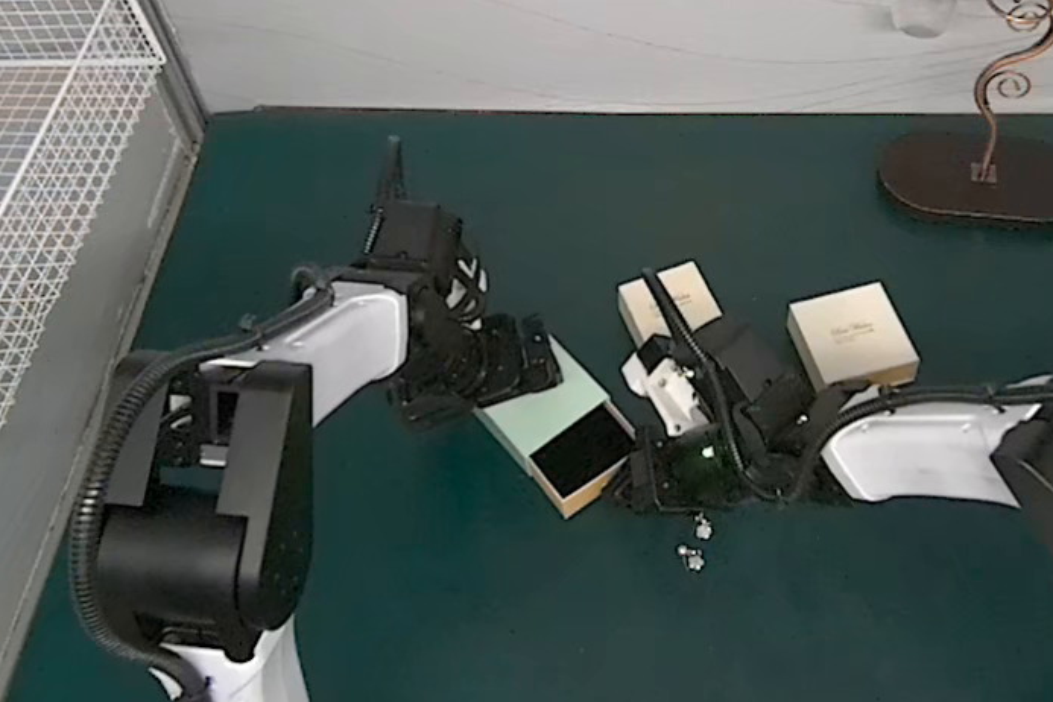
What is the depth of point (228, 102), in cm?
125.1
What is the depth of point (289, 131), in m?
1.232
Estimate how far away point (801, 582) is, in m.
0.901
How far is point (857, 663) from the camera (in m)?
0.878
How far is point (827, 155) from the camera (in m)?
1.187
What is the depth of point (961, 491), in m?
0.635
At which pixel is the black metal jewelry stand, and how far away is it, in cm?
(1034, 181), 117.3 cm
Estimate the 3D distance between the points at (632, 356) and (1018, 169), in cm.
49.1
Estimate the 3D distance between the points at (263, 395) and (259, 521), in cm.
5.8
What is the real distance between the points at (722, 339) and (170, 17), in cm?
73.8
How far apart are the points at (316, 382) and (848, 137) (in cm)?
72.6
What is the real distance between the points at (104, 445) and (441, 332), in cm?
35.3
